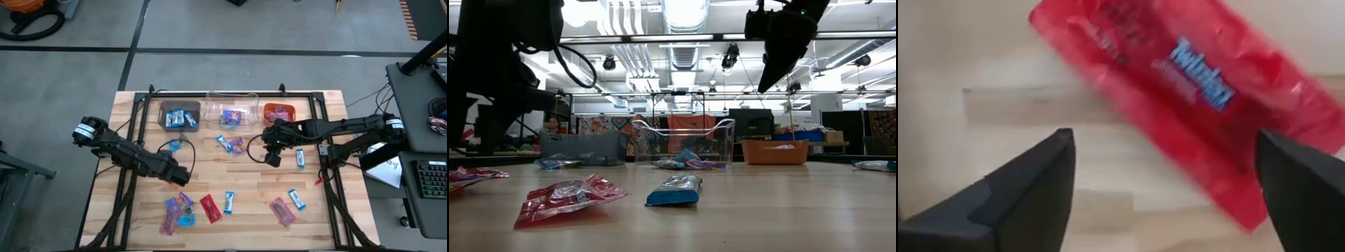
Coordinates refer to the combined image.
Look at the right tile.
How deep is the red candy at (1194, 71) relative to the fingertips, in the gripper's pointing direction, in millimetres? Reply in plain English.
Ignoring sideways offset, the red candy at (1194, 71) is ahead of the fingertips along the tool axis by 28mm.
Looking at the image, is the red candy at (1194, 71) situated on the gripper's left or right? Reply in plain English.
The red candy at (1194, 71) is positioned to the gripper's right.
